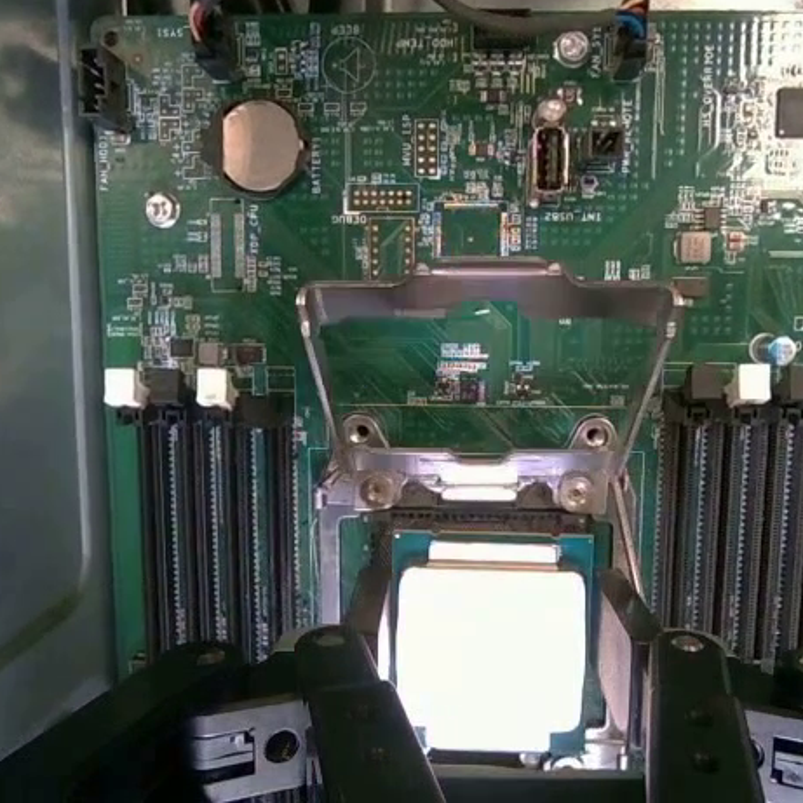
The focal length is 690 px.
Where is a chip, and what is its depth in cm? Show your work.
Position in the image: (800, 107)
Edge pixels: (801, 87), (801, 138)
Apparent size = 138 - 87 = 51 px
Physical size: about 1.1 cm
Depth = focal length * physical size / apparent size = 690 * 1.1 / 51 = 14.9 cm
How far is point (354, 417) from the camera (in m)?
0.16
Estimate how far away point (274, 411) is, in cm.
15.0
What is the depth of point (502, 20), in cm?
14.2
